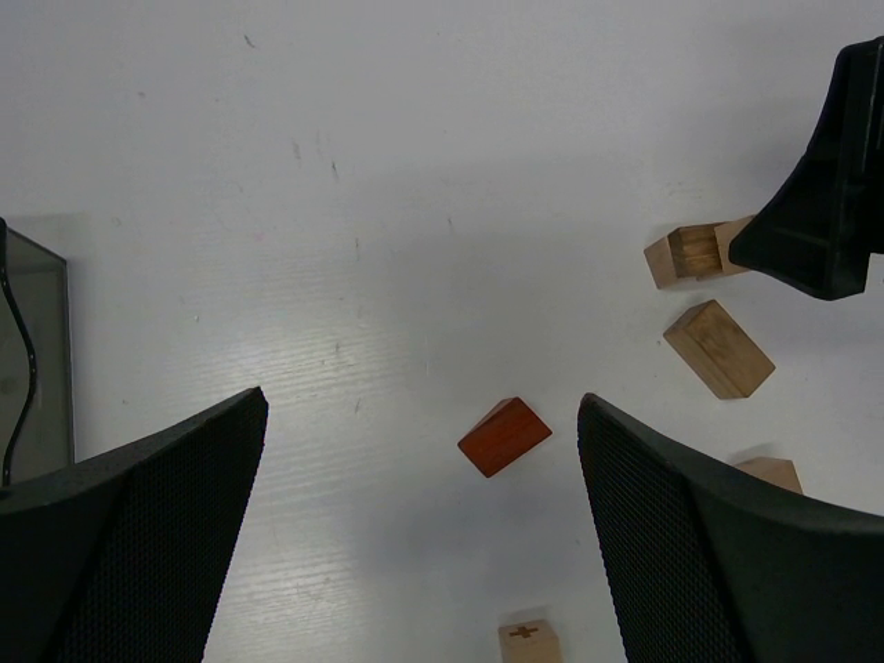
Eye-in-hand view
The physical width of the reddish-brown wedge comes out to 32 mm.
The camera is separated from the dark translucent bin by 296 mm.
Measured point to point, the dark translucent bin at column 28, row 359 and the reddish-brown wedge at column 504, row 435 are 273 mm apart.
